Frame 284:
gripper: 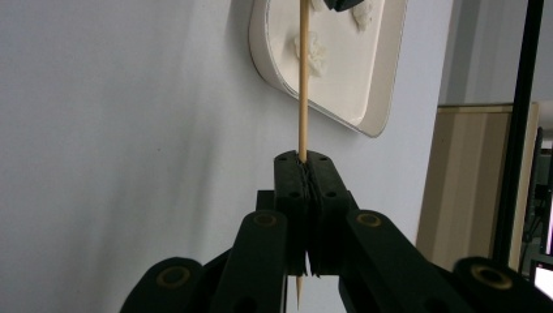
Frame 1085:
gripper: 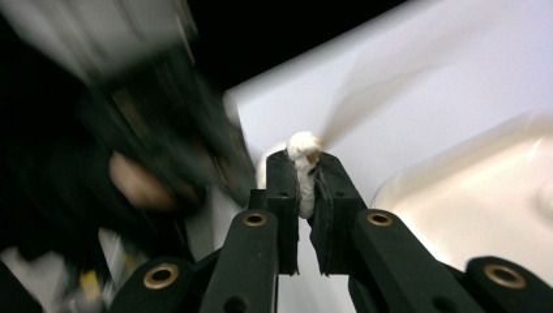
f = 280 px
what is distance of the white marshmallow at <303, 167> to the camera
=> Around 103 mm
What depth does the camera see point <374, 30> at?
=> Around 445 mm
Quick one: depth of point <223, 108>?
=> Around 164 mm
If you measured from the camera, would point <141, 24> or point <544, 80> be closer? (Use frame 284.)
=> Point <141, 24>
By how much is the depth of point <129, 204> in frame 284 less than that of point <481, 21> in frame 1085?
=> 238 mm
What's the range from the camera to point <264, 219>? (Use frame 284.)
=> Around 69 mm
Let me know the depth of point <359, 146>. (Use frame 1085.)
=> Around 270 mm
